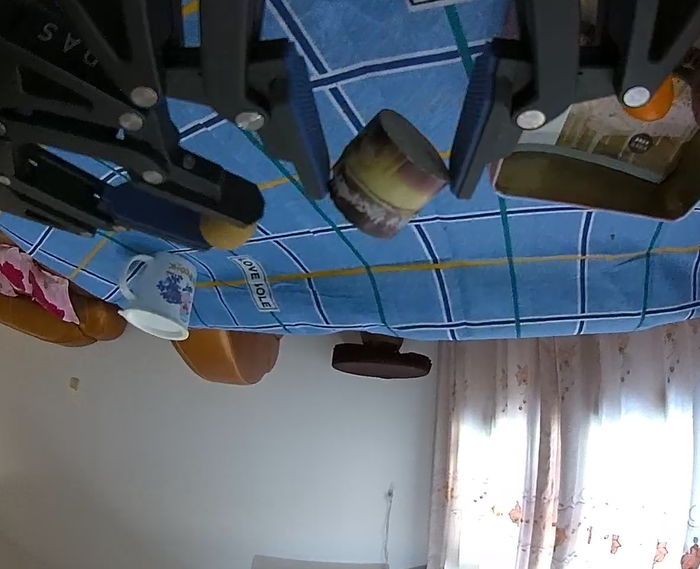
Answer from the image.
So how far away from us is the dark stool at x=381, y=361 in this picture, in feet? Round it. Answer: About 7 feet
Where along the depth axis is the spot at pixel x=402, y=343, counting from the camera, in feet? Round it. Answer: About 7 feet
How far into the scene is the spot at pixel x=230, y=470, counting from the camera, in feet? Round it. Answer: About 7 feet
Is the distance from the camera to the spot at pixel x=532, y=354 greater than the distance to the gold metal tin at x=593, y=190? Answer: Yes
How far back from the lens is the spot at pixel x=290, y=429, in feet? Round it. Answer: About 8 feet
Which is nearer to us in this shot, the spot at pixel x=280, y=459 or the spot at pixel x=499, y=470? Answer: The spot at pixel x=499, y=470
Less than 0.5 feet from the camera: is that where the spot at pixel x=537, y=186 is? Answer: No
